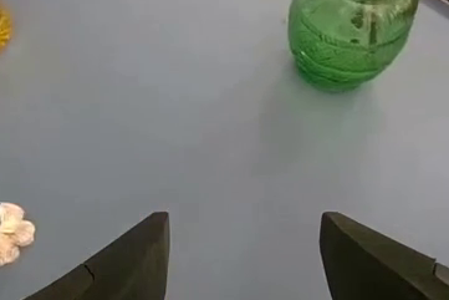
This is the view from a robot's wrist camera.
<question>Taking leftward in the camera view as positive, is the sideways position of the pale blossom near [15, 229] minus that of the gripper negative or positive?
a. negative b. positive</question>
<answer>b</answer>
<question>To get the pale blossom centred in the shot as soon as possible, should the camera turn left or right?
a. left b. right</question>
<answer>a</answer>
